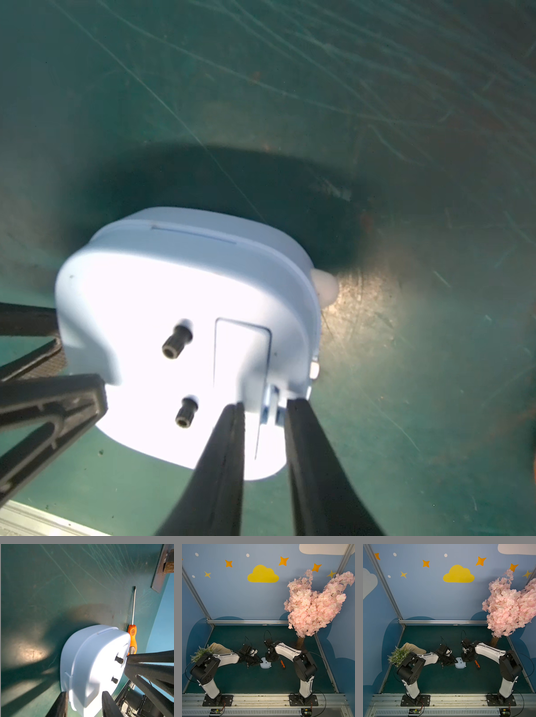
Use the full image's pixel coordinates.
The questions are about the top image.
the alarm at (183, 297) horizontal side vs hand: Left.
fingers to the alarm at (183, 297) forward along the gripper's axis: 13 mm.
